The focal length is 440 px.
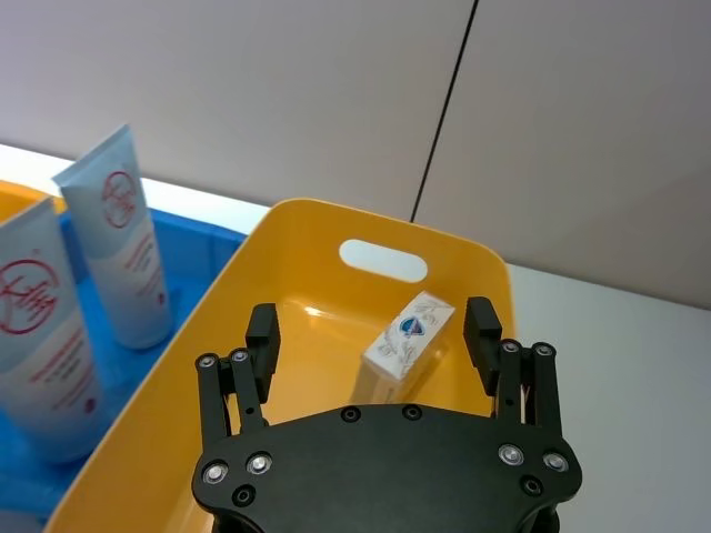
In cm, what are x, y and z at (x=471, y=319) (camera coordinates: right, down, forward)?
(4.6, 2.2, 17.6)

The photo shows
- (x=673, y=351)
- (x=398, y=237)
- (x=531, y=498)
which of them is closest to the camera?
(x=531, y=498)

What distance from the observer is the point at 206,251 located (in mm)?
398

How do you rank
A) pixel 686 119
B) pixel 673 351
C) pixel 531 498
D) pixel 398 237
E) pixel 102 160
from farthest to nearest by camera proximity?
pixel 673 351 > pixel 686 119 > pixel 398 237 > pixel 102 160 > pixel 531 498

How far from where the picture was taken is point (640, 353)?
18.03 inches

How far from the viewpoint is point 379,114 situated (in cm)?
46.6

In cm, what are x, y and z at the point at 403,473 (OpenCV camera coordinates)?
(1.1, 4.9, 10.1)

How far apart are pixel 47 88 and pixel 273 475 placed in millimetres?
580

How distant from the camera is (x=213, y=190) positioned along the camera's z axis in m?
0.557

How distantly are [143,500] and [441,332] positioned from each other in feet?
0.802

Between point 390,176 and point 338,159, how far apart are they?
0.210 ft

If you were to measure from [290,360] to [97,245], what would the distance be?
0.576 ft

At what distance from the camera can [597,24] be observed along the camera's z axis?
377 millimetres

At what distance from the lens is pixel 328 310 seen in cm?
42.4

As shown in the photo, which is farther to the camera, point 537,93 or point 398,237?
point 537,93

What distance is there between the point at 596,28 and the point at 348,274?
309mm

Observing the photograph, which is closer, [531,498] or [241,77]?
[531,498]

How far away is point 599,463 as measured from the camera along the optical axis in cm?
35.6

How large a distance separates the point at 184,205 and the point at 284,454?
18.32 inches

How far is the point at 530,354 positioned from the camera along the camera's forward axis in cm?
15.4

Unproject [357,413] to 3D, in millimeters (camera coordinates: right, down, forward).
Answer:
(0, 41, 121)

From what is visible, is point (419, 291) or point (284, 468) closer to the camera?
point (284, 468)

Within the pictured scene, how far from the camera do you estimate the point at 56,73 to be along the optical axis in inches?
19.12
